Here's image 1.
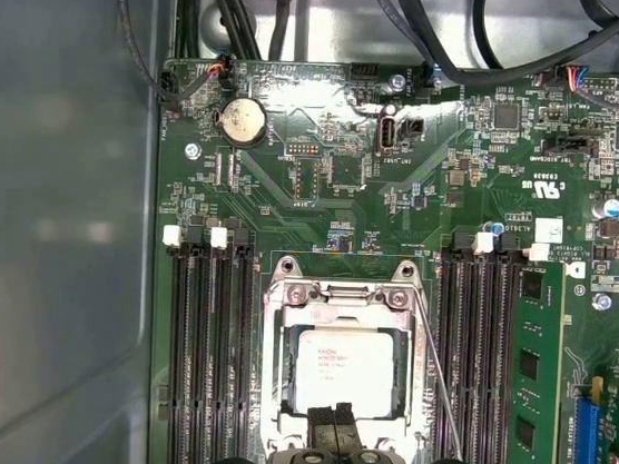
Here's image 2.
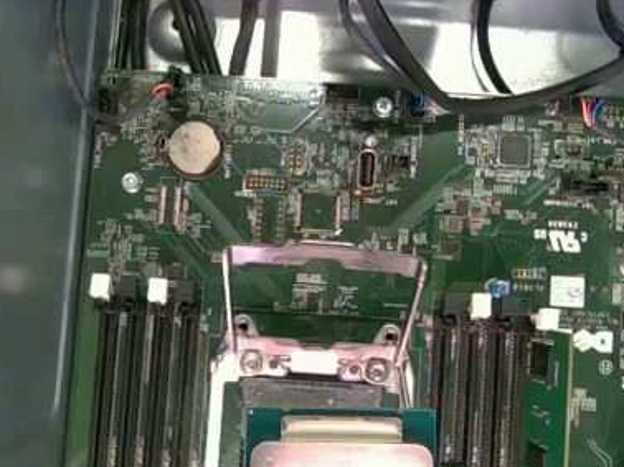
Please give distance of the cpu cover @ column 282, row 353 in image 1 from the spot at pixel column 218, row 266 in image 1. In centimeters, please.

4.9

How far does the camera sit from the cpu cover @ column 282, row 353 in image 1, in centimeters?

20.0

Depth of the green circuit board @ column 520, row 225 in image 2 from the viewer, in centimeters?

25.2

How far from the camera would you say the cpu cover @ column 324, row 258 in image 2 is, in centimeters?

24.9

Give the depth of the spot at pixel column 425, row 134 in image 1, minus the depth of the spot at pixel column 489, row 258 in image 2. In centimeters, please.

-4.2

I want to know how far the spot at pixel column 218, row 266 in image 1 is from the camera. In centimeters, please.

20.2

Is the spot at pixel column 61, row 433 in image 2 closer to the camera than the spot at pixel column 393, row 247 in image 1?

no

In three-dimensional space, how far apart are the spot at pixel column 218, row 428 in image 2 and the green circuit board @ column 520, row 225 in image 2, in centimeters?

13.7

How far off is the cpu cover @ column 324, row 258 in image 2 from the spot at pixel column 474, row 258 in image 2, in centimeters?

5.7

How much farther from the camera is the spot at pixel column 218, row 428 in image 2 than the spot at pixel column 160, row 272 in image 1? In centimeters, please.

3.9

